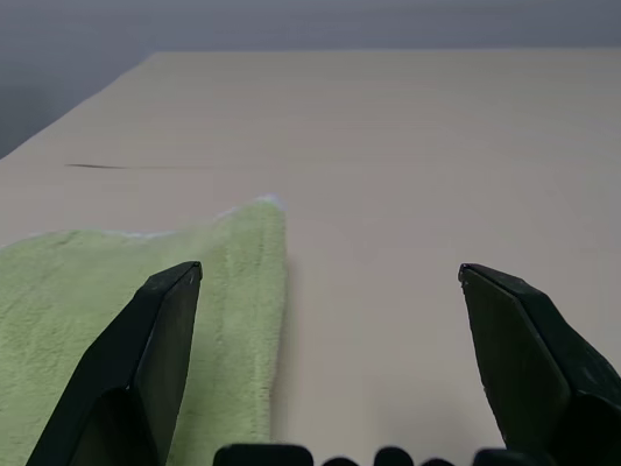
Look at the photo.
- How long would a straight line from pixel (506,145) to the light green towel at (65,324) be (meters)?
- Approx. 0.428 m.
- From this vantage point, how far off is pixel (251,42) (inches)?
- Approx. 37.8 in.
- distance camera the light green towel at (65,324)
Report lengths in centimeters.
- Approx. 16.9 cm.
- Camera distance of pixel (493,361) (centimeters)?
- Approx. 10.2 cm.
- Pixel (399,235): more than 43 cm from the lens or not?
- No.
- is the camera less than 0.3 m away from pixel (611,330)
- Yes.
